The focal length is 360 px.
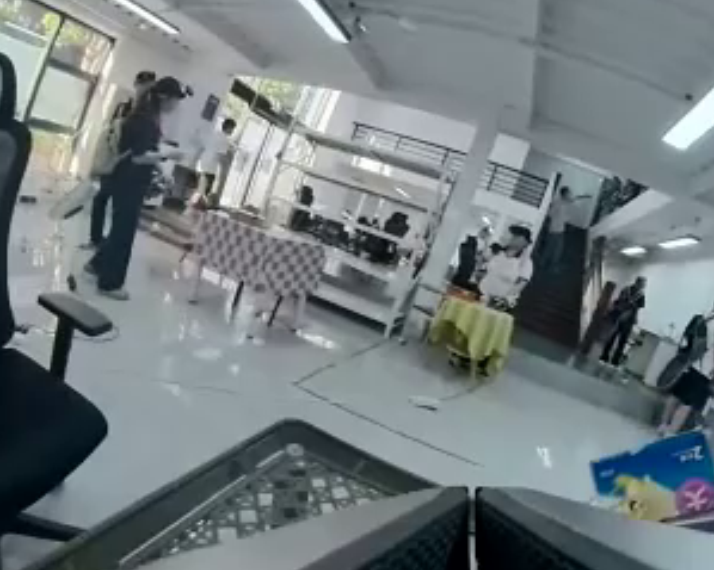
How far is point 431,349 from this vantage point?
12.142 ft

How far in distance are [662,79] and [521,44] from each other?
3.612 feet

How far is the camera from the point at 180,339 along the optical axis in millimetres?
2412

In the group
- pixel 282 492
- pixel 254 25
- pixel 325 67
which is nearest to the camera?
pixel 282 492

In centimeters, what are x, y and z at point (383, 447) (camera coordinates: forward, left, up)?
(181.4, -10.7, -85.5)

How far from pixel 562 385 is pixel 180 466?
3707 mm

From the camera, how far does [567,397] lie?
3.25 m

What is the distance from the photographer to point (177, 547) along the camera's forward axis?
1.205 feet

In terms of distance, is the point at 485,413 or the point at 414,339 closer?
the point at 485,413

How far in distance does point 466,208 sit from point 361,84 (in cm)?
209.8

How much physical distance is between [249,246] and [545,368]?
323.5cm

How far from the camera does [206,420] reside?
5.545ft

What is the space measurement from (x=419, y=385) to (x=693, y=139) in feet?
9.11

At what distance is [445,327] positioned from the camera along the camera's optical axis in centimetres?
292.8

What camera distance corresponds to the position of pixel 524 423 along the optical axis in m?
2.44

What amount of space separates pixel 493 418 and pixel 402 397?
0.70 metres

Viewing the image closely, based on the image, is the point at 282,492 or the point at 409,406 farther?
the point at 409,406

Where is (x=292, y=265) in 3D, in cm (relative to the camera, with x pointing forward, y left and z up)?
(283.6, 48.9, 14.5)

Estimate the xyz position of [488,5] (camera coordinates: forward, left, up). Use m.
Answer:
(2.170, -0.807, 2.076)

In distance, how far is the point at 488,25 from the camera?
7.765 ft

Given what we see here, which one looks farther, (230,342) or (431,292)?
(431,292)

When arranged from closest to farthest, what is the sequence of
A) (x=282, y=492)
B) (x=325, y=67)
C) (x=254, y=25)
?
(x=282, y=492) → (x=254, y=25) → (x=325, y=67)

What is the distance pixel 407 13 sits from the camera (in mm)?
2703
